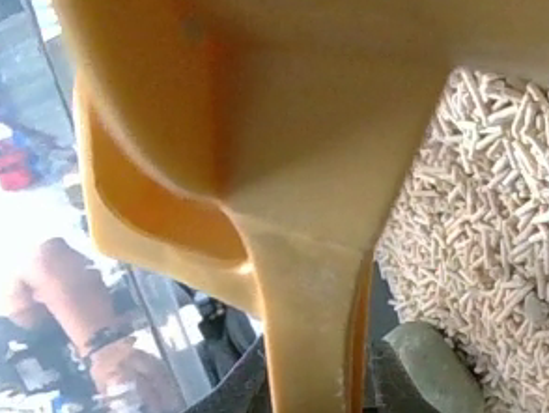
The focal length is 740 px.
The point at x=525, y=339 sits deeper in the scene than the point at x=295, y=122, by 7.8 cm.
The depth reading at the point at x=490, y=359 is 16.7 cm.
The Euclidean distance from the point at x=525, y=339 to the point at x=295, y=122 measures 9.9 cm.
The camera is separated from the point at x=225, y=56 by 6.5 cm.
